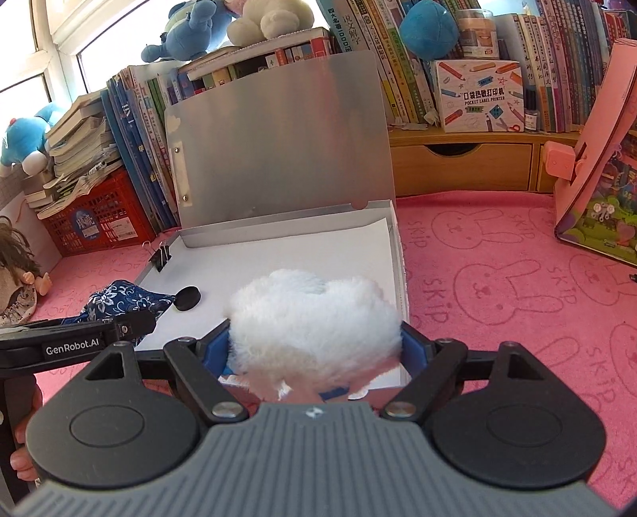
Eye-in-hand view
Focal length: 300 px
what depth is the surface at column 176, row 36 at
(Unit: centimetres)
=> 32.4 centimetres
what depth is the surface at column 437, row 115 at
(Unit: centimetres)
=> 34.8 centimetres
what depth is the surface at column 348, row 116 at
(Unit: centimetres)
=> 31.9 centimetres
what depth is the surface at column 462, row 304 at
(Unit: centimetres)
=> 23.1 centimetres
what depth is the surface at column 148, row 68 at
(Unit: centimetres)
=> 34.1 centimetres
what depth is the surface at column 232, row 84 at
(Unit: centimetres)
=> 33.9 centimetres
